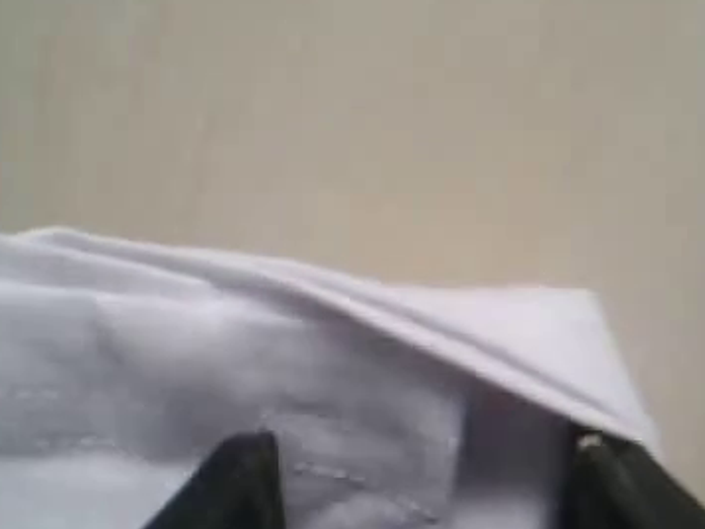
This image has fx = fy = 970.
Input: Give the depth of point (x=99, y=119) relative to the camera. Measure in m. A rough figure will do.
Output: Roughly 0.17 m from the viewpoint.
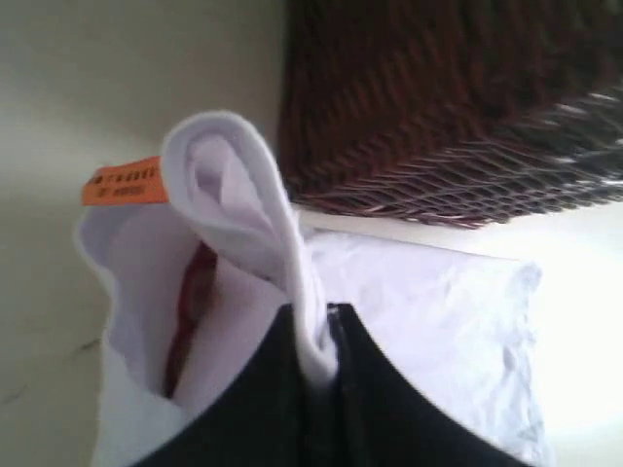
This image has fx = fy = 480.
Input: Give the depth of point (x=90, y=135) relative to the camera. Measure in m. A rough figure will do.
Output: Roughly 0.33 m from the viewpoint.
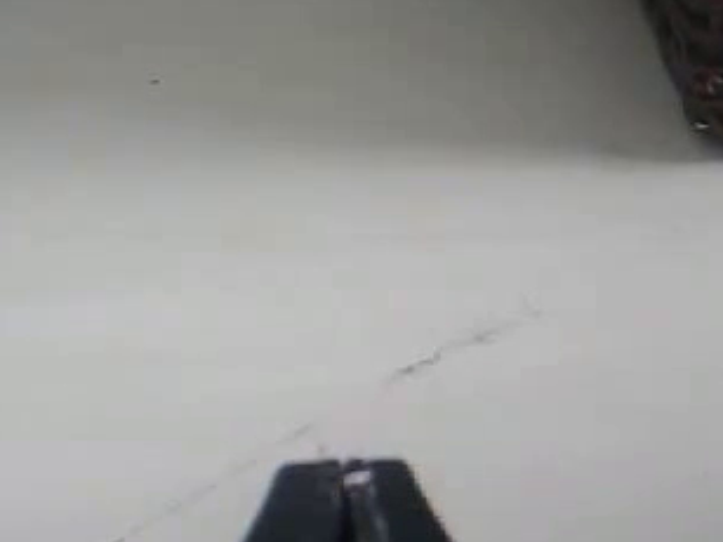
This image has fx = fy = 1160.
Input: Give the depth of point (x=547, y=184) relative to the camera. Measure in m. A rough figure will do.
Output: Roughly 0.46 m from the viewpoint.
